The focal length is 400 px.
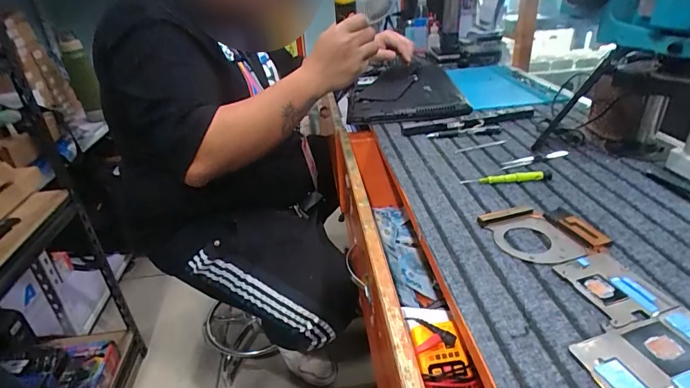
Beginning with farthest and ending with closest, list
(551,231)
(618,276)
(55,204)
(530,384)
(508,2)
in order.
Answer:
(508,2) → (55,204) → (551,231) → (618,276) → (530,384)

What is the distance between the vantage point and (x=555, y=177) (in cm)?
57.1

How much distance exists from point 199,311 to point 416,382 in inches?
48.82

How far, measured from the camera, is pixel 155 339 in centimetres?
140.4

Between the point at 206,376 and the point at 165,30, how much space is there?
982 mm

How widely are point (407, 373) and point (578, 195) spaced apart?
365mm

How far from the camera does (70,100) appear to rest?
1.579m

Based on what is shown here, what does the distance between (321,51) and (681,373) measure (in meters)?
0.577

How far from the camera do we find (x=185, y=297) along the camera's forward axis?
1469 mm

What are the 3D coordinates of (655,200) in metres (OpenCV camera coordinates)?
(0.395, 0.008, 0.509)

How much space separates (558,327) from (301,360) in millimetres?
913

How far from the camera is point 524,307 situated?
37.0 centimetres

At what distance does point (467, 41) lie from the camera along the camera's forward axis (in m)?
1.217

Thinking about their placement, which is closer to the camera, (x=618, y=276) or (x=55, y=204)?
(x=618, y=276)

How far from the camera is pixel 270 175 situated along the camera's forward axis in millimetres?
899

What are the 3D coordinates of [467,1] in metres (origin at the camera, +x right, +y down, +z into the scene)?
(0.366, -0.575, 1.195)

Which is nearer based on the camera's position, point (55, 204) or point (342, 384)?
point (55, 204)

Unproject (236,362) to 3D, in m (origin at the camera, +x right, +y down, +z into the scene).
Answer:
(-0.337, 0.524, 1.241)

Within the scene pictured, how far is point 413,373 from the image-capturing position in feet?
1.054

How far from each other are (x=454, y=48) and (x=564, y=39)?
91.6 centimetres

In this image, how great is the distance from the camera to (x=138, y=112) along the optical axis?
2.229ft

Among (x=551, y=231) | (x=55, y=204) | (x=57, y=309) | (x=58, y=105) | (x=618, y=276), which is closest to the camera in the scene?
(x=618, y=276)

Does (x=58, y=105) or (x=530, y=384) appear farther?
(x=58, y=105)
